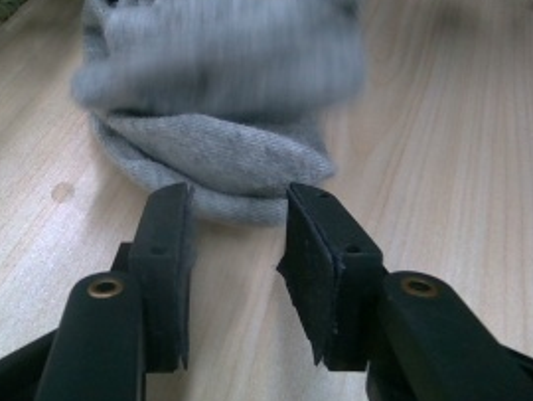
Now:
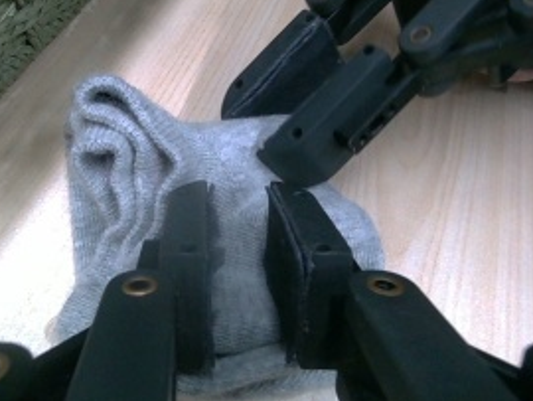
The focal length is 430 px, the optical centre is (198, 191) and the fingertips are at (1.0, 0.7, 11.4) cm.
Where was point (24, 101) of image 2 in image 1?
[34, 18]
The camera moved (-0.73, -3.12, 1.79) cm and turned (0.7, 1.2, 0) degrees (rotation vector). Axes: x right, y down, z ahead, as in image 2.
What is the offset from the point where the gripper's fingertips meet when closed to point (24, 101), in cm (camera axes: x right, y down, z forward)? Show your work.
In image 1: (34, 18)
Lens distortion: small
With the camera's turn undone = (34, 18) rotated by (-0.7, -1.2, 0) degrees = (24, 23)
Disparity in y = 23 − 101 = -78 px
Pixels from centre = 23 − 191 = -168 px
Depth = (focal length × move down − pixels from centre × move ahead) / disparity = (430 × (-3.12) − (-168) × 1.79) / (-78) = (-1341.6 − (-300.72)) / (-78) = -1040.88 / (-78) = 13.3 cm
Right of the camera = (x − centre x) × depth / focal length = (24 − 198) × 13.3 / 430 = -5.4 cm
Down from the camera = (y − centre y) × depth / focal length = (101 − 191) × 13.3 / 430 = -2.8 cm
From the fingertips = (right, down, depth) − fingertips = (-5.4, -2.8, 13.3) − (1.0, 0.7, 11.4) = (-6.4, -3.5, 1.9) cm
Between the fingers? no
